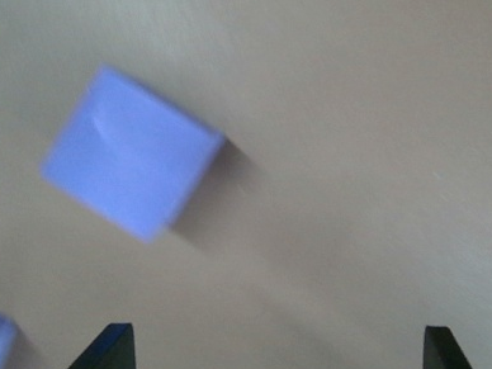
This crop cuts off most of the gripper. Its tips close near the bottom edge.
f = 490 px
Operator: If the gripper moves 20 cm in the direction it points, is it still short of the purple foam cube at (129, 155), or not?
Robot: no
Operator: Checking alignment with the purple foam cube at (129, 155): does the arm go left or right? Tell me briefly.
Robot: Left, that's it.
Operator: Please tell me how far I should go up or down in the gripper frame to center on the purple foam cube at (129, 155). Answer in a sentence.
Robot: Offset is 6.2 cm up.
